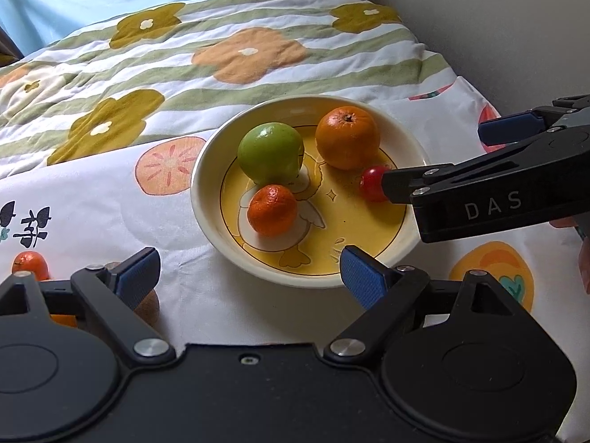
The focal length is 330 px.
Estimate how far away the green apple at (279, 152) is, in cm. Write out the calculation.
Real size: about 5.5 cm
Opposite edges: (237, 154), (303, 152)
Size in pixels = sqrt((303 - 237)^2 + (154 - 152)^2) = 66 px
Distance = focal length * real size / size in pixels = 330 * 5.5 / 66 = 27.5 cm
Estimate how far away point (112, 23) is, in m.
1.102
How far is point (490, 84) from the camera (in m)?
0.733
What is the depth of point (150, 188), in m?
0.320
